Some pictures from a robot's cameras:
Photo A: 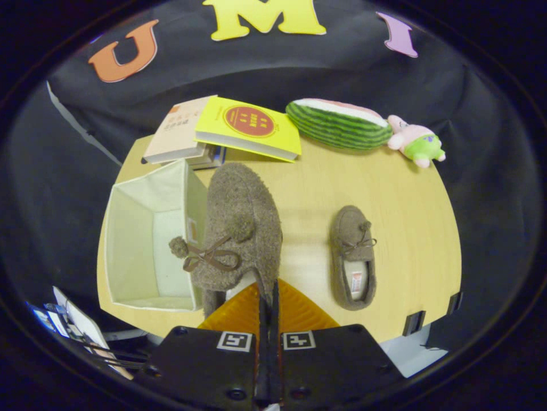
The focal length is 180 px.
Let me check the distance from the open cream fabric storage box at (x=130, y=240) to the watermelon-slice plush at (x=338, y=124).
572 mm
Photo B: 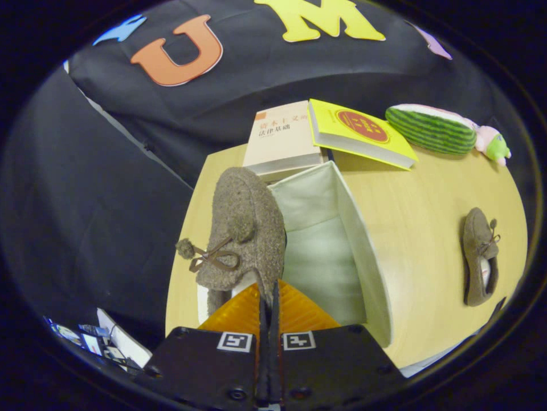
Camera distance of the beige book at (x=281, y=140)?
388 mm
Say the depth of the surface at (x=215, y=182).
574 mm
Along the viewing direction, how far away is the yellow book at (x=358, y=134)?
322 mm
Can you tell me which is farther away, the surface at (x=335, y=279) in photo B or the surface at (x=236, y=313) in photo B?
the surface at (x=335, y=279) in photo B
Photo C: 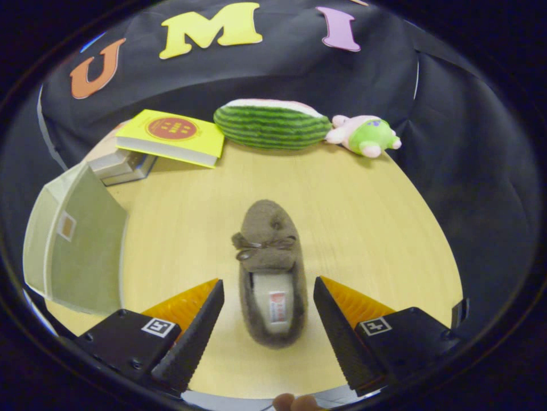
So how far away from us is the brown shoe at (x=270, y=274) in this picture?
192 mm
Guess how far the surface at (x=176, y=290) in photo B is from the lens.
385 mm
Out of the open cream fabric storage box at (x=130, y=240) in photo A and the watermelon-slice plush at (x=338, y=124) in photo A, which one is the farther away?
the watermelon-slice plush
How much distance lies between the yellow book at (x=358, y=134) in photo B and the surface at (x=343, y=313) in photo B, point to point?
391 mm
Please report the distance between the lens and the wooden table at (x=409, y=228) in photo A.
374 mm
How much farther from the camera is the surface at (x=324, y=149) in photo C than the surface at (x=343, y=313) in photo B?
246 mm
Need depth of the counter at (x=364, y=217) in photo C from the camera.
328 mm
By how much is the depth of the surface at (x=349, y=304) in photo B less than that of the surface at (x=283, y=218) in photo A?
153 mm
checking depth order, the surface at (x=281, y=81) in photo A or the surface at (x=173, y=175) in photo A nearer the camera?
the surface at (x=173, y=175) in photo A
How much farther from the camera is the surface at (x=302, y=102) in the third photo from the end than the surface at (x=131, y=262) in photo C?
176 mm
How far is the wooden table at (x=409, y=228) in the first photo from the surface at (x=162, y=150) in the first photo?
671 mm
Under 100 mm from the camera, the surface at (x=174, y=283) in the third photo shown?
no
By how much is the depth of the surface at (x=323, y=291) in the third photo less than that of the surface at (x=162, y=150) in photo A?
260 mm
